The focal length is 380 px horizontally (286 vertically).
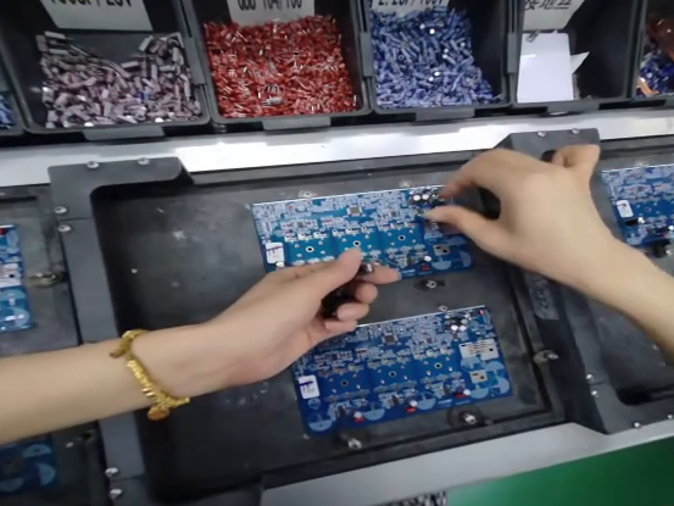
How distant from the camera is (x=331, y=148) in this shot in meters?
0.304

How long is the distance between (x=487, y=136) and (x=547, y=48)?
31.8cm

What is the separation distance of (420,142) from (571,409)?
29.6 cm

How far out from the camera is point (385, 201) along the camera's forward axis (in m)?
0.305

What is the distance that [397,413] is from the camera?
264 millimetres

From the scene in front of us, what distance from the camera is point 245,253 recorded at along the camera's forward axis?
280 mm

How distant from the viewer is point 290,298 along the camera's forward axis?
0.642 feet

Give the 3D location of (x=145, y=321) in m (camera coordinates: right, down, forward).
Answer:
(-0.132, 0.064, 0.263)

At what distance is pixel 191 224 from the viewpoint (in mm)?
279

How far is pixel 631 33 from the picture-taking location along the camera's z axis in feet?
1.091

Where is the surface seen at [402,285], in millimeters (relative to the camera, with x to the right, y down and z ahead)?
(51, 35, 290)

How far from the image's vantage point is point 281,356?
0.656 feet

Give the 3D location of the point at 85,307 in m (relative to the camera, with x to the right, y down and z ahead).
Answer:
(-0.143, 0.043, 0.219)

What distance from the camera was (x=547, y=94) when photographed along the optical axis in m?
0.525

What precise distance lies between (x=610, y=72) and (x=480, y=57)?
13.2cm

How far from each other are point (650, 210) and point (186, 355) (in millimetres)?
405

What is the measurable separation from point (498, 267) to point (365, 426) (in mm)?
191

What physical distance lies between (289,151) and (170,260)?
0.137 meters
